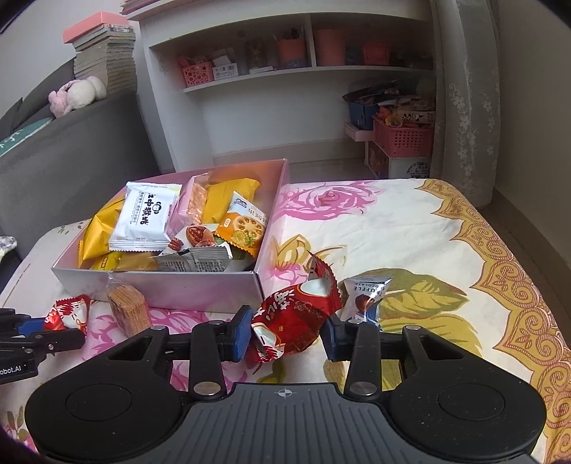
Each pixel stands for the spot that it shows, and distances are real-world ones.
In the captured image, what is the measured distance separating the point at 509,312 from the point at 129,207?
352mm

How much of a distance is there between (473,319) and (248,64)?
1.042 m

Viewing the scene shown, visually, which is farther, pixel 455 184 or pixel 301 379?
pixel 455 184

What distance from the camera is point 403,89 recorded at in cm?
79.2

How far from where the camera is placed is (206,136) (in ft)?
3.484

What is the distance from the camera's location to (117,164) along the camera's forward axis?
76.4 cm

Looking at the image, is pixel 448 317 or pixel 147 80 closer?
pixel 448 317

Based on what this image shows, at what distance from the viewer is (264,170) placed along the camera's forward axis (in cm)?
32.1

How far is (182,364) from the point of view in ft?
0.552

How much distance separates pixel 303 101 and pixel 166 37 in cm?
64.2

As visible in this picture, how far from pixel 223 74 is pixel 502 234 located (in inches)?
43.28

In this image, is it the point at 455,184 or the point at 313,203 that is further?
the point at 455,184

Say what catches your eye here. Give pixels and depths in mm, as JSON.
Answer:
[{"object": "small truffle packet", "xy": [363, 296], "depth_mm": 177}]

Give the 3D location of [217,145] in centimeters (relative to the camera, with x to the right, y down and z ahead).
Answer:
(-30.9, -45.9, 112.0)

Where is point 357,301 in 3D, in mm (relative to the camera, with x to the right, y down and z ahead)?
(49, 38, 177)

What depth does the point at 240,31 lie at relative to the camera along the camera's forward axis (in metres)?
0.768

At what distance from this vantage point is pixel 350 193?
31.9 cm

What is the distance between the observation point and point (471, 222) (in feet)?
0.800
